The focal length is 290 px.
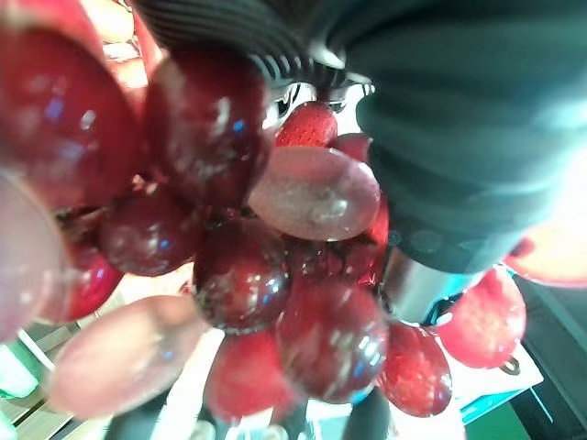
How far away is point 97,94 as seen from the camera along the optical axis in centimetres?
5.8

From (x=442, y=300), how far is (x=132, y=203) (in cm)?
8.5

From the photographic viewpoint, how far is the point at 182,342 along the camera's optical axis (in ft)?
0.289

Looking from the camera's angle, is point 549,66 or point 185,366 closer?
point 549,66

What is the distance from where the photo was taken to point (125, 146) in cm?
6.4

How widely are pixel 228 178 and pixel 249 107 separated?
17 millimetres

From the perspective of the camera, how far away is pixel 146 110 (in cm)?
6.4

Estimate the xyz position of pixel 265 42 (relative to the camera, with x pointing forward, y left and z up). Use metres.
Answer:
(0.062, 0.007, 0.042)

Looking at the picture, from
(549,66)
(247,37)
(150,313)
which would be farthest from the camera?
(150,313)

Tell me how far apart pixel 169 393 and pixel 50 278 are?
4.9 cm

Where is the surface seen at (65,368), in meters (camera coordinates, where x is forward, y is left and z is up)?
(0.076, 0.062, -0.034)

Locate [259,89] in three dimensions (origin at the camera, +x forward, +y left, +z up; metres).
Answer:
(0.065, 0.009, 0.033)

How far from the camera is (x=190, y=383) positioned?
0.091 m

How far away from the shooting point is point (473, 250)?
0.063 m

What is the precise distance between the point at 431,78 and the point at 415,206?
0.024 metres

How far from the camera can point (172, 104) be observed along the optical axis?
6.1 cm

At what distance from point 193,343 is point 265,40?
85mm

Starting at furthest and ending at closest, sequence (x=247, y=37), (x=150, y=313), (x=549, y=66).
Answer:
(x=150, y=313), (x=247, y=37), (x=549, y=66)

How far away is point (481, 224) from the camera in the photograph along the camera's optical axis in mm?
57

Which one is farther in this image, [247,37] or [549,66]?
[247,37]

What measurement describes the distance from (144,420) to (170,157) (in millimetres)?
80

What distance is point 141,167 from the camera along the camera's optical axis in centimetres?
7.0

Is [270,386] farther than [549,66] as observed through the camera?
Yes
